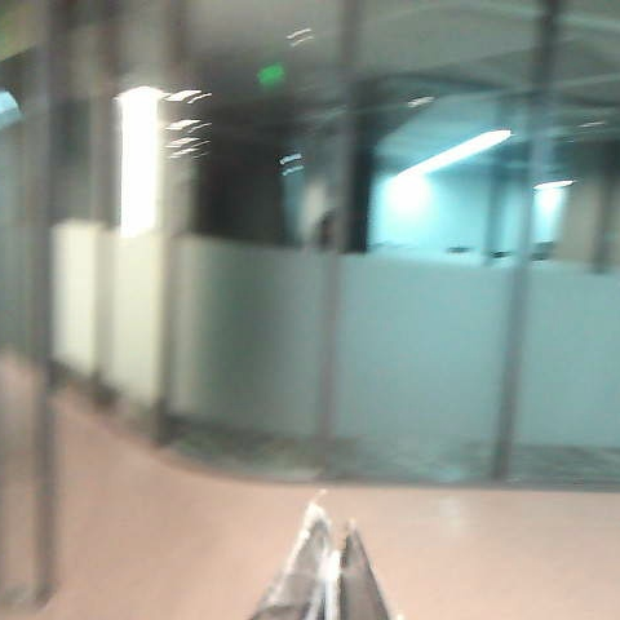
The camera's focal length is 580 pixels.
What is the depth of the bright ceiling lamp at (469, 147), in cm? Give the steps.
Actual span ≈ 53.1 cm
Endpoints: (408, 175), (508, 130)
Span in the image = √((508 − 408)² + (175 − 130)²) = 110 px
Distance = focal length × actual span ÷ span in the image = 580 × 53.1 ÷ 110 = 280.0 cm
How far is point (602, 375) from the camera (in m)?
2.941
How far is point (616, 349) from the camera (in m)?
2.926
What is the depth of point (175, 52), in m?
2.689
